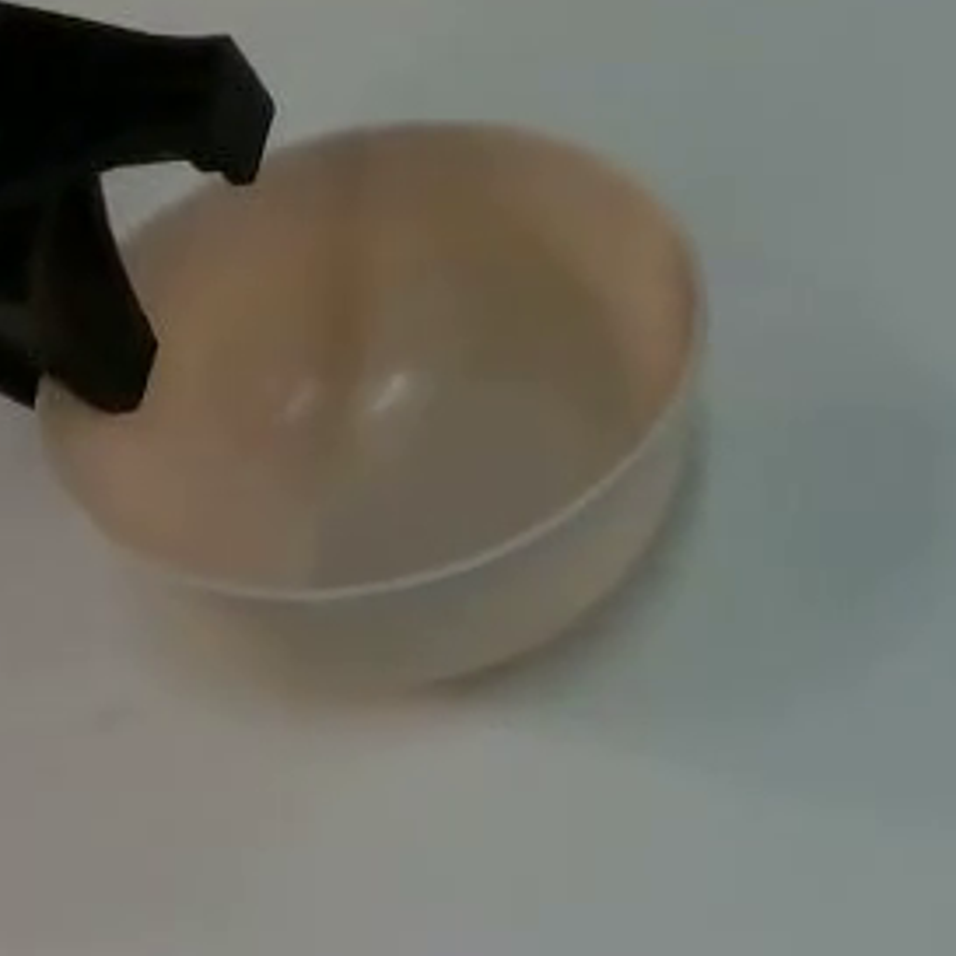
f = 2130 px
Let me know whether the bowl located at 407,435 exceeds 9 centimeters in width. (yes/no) Yes
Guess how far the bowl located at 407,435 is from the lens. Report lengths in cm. 53.9
